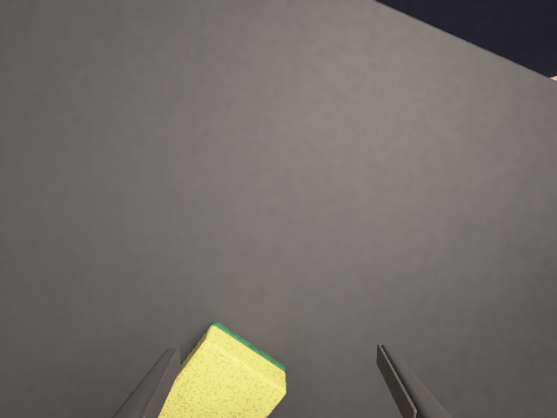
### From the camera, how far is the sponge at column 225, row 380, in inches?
8.5in

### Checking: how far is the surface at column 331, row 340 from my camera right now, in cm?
24.2cm

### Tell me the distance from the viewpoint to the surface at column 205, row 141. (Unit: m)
0.218m

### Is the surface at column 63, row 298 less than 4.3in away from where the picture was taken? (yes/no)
No

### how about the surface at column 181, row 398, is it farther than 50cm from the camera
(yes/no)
No

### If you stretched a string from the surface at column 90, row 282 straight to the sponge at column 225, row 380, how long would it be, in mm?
128mm

